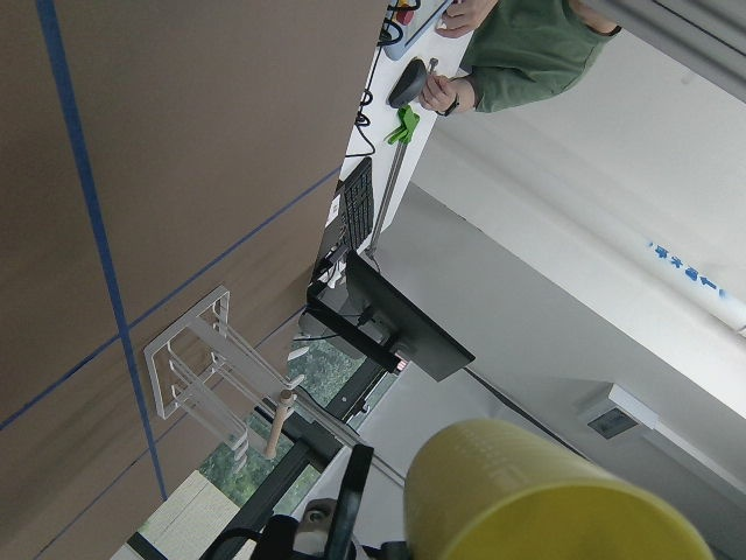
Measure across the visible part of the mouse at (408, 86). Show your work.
Actual size: about 10.3 cm
Edges: (395, 107), (424, 62)
Apparent size = sqrt((424 - 395)^2 + (107 - 62)^2) = 54 px
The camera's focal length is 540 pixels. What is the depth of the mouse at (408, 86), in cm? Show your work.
Distance from the camera = focal length * actual size / apparent size = 540 * 10.3 / 54 = 103.0 cm
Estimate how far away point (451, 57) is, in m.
1.28
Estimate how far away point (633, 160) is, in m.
2.53
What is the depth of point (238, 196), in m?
0.61
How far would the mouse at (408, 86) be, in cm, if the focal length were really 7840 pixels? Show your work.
Distance from the camera = focal length * actual size / apparent size = 7840 * 10.3 / 54 = 1495.4 cm
